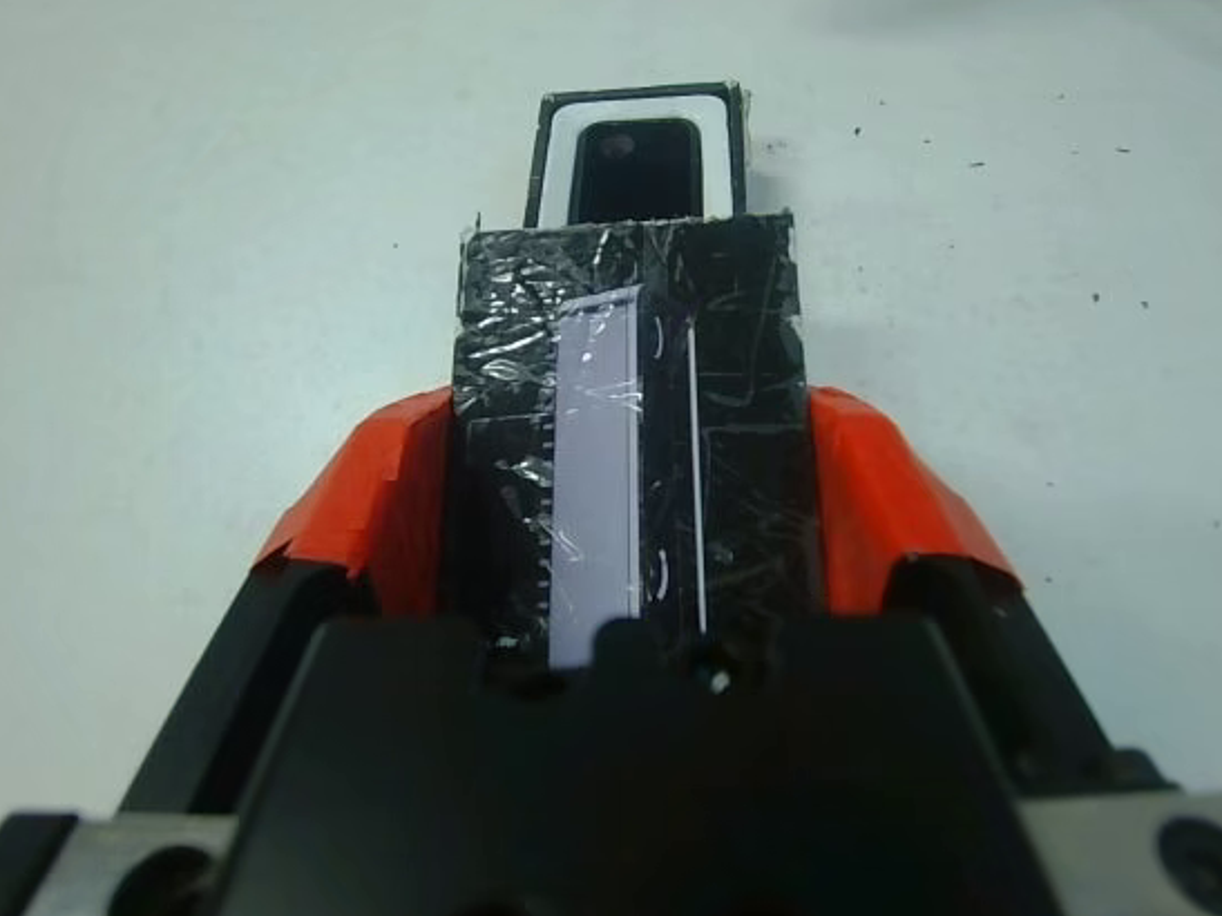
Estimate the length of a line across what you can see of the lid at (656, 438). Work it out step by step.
True size ≈ 5.8 cm
Opposite edges: (457, 453), (806, 427)
Size in the image = √((806 - 457)² + (453 - 427)²) = 350 px
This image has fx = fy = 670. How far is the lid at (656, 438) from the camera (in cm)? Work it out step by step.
Depth = focal length × true size / size in the image = 670 × 5.8 / 350 = 11.1 cm
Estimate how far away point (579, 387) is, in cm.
11.3
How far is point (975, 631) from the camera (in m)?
0.072
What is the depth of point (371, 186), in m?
0.217
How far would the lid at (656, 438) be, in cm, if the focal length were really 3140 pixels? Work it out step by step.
Depth = focal length × true size / size in the image = 3140 × 5.8 / 350 = 52.0 cm
